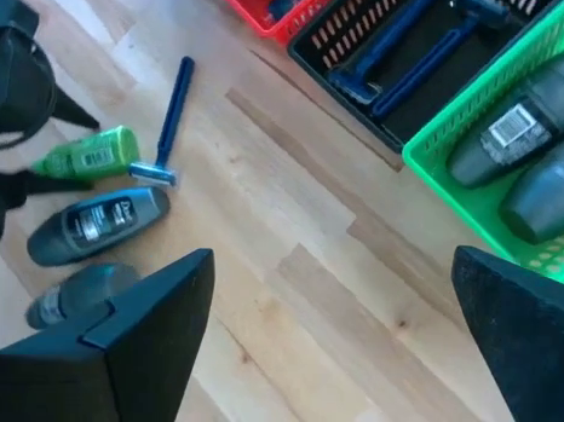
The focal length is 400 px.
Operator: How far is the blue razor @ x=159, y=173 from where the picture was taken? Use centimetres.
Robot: 33.2cm
